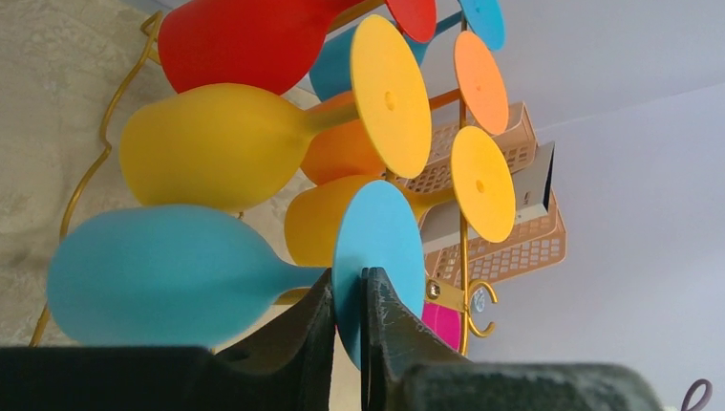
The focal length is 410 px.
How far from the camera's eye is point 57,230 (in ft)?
1.197

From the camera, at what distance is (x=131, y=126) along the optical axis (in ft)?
0.823

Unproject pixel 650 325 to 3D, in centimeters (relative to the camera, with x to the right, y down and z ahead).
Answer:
(60.1, 25.0, 82.5)

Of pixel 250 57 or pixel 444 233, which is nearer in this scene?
pixel 250 57

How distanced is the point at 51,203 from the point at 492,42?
396mm

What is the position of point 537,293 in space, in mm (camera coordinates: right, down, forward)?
(421, 212, 967)

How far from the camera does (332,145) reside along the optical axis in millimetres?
329

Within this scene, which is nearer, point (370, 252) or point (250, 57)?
point (370, 252)

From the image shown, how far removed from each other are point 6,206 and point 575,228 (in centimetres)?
98.5

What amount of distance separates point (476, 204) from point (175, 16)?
0.230 meters

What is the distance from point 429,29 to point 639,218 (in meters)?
0.851

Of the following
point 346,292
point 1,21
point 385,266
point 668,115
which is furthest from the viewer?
point 668,115

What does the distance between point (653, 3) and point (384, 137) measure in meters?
0.600

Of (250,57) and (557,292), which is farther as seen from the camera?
(557,292)

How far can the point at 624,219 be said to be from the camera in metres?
0.876

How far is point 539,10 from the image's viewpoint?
1.791 ft

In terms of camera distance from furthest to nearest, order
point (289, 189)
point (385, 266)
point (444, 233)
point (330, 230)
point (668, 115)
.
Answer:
point (668, 115) → point (444, 233) → point (289, 189) → point (330, 230) → point (385, 266)

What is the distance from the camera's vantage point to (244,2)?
25.1cm

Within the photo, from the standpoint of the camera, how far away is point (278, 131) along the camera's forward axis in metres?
0.221

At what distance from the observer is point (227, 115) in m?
0.219

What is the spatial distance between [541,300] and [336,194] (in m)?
0.815

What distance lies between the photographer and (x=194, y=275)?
0.162m

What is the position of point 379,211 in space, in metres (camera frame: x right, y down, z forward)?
(0.007, 0.002, 0.154)
